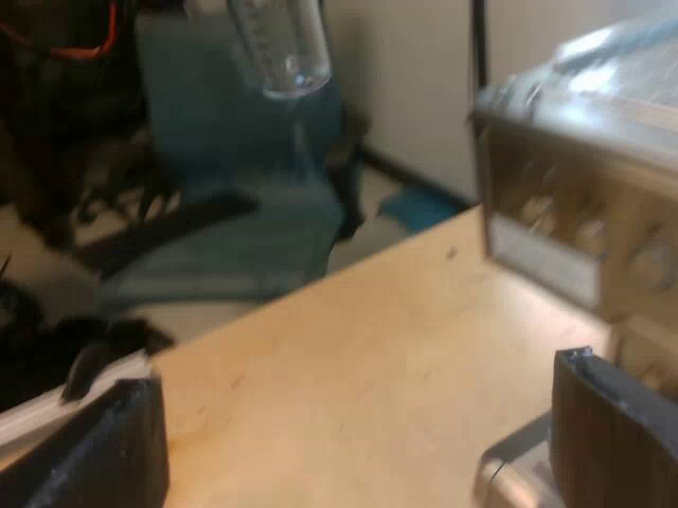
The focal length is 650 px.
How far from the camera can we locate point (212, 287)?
1.388 meters

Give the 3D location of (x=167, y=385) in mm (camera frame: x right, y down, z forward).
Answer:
(-188, 125, 677)

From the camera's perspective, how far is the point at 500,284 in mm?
724

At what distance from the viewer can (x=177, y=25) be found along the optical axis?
142.9 cm

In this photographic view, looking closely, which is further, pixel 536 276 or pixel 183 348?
pixel 183 348

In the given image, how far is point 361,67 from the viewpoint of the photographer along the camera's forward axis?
2.652m

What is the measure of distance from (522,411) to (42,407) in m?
0.466

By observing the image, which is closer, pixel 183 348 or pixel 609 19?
pixel 183 348

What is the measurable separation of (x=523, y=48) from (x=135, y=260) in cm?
105.4

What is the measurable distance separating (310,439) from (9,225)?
3.075m

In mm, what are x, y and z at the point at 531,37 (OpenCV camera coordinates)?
(434, -544, 1551)

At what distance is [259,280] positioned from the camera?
1.373 metres

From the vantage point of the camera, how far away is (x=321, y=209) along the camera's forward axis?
1583 mm

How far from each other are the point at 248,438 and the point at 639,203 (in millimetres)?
439

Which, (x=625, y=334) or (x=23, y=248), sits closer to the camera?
(x=625, y=334)

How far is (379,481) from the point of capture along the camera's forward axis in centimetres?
53.0

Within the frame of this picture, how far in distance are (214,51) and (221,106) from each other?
0.123 meters

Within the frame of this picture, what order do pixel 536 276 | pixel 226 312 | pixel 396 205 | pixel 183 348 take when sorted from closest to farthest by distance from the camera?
pixel 536 276
pixel 183 348
pixel 226 312
pixel 396 205

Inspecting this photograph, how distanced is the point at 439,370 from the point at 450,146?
6.084 ft

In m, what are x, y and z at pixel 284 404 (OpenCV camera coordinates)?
(-0.062, 0.134, 0.624)

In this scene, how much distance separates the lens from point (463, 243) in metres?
0.804

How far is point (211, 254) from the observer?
1.497m

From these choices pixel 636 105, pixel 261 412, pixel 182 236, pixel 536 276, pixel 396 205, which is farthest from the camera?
pixel 396 205
